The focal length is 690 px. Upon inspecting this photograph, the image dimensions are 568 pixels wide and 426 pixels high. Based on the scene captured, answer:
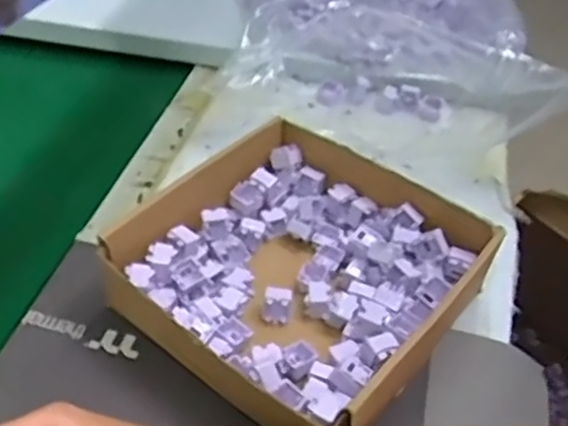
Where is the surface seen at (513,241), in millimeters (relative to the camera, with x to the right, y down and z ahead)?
(193, 24, 584)

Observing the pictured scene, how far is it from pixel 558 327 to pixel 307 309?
33.16 inches

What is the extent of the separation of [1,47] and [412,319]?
1.805ft

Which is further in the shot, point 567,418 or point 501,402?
point 567,418

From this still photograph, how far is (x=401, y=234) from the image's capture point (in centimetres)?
52.0

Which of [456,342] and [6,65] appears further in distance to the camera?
[6,65]

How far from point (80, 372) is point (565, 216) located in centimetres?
76.0

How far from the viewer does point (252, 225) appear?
0.54m

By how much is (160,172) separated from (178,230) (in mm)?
141

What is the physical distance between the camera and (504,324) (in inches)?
20.28

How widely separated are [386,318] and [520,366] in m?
0.12

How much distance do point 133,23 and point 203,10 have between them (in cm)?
13.5

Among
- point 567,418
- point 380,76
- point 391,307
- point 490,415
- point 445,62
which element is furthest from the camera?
point 567,418

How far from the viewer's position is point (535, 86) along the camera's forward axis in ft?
2.02

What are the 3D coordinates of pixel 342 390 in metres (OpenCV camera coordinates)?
(0.036, 0.111, 0.429)

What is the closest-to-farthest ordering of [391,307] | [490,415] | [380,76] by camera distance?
[391,307]
[490,415]
[380,76]

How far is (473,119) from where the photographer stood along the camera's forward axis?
0.73 meters

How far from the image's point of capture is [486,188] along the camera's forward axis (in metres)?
0.64

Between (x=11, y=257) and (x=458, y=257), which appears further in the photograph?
(x=11, y=257)

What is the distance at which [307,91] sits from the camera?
0.74 meters

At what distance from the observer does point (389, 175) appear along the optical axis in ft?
1.75

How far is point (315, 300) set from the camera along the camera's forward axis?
0.49m

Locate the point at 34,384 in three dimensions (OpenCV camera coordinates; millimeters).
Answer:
(-169, 116, 467)
